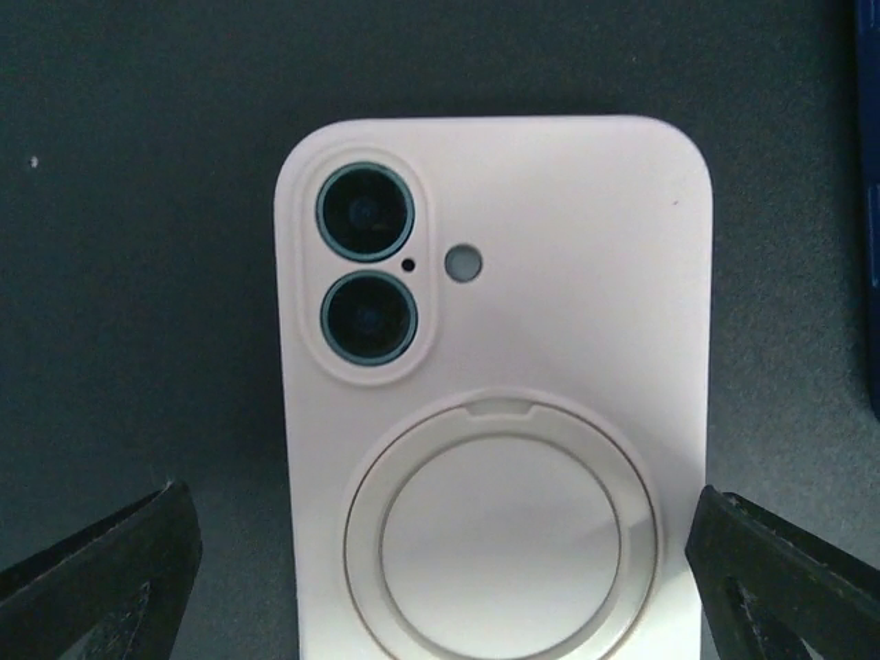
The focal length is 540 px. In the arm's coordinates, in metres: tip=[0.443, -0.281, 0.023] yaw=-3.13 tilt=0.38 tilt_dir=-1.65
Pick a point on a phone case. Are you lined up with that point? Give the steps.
Phone case: at (497, 484)
Going straight down, the gripper lands at: (445, 519)
Error right in the image: about 0.009 m
Error up in the image: about 0.006 m
Image right, in the arm's axes = (cos(yaw), sin(yaw)) = (cos(-3.13), sin(-3.13)) = (-1.000, -0.012)
Image up, in the arm's axes = (-sin(yaw), cos(yaw)) = (0.012, -1.000)
Move = error right * image right + error up * image up = 0.009 * (-1.000, -0.012) + 0.006 * (0.012, -1.000) = (-0.009, -0.006) m
Goal = tip + move = (0.443, -0.281) + (-0.009, -0.006) = (0.434, -0.287) m
Distance to move = sqrt((-0.009)^2 + (-0.006)^2) = 0.011 m
Lined up (within 0.02 m)? 0.011 < 0.02, so yes
